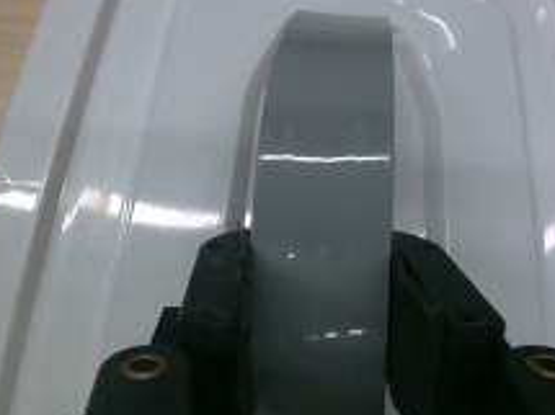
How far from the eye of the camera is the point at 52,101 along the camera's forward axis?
14.9 centimetres

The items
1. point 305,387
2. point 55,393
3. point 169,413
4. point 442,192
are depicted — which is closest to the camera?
point 169,413

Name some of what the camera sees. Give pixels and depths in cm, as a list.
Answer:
- lid (112,125): 15.1 cm

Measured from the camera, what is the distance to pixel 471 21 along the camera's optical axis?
0.17 m

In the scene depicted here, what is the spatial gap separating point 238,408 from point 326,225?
3.3cm

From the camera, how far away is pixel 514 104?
161mm

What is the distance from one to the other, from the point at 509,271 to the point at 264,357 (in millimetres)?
81

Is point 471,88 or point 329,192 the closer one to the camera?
point 329,192

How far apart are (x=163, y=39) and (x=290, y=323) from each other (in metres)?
0.11

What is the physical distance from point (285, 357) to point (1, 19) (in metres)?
0.14

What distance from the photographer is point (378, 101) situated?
0.10 meters

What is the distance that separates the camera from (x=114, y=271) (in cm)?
13.6

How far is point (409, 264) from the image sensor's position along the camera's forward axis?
8.8 centimetres

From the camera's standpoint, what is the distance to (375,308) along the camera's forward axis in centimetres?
8.7

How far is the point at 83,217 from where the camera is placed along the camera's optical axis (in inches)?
5.49

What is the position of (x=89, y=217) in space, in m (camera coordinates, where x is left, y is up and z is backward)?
(0.047, -0.003, -0.140)

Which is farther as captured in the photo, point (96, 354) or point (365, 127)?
point (96, 354)

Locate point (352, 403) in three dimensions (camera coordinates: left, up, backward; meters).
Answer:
(-0.012, -0.031, -0.086)
